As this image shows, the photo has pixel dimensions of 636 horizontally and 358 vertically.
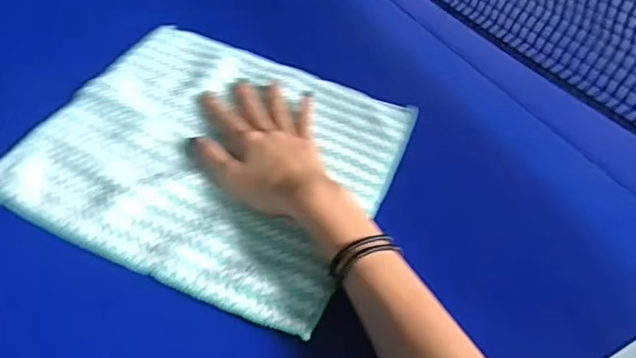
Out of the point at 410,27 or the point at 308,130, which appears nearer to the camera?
the point at 308,130

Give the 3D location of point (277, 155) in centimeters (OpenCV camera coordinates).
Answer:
(-3.3, -1.8, 43.0)

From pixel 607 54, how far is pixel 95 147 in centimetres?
45.5

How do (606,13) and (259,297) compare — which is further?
(606,13)

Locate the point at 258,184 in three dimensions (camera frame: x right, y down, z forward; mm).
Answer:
(-46, 4, 411)

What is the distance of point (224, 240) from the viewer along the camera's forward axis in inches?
15.53

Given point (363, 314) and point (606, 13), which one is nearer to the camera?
point (363, 314)

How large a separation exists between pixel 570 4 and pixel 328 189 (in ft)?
1.017

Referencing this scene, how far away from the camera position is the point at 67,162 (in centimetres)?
41.9

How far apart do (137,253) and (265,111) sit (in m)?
0.185

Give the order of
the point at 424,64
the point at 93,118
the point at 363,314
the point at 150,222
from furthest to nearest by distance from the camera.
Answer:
the point at 424,64, the point at 93,118, the point at 150,222, the point at 363,314

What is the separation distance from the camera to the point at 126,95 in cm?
48.8

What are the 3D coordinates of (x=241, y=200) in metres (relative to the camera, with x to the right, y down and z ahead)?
(-0.061, 0.017, 0.418)

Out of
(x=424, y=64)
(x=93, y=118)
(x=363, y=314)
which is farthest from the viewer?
(x=424, y=64)

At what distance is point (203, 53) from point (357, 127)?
0.180m

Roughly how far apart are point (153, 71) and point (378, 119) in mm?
226

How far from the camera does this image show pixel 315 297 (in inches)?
15.03

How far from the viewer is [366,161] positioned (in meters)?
0.489

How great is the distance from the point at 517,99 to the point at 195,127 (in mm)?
340

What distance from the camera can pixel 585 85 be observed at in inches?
20.67

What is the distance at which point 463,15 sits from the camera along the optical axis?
0.617 meters

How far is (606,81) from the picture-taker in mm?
515

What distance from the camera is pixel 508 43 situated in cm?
57.8
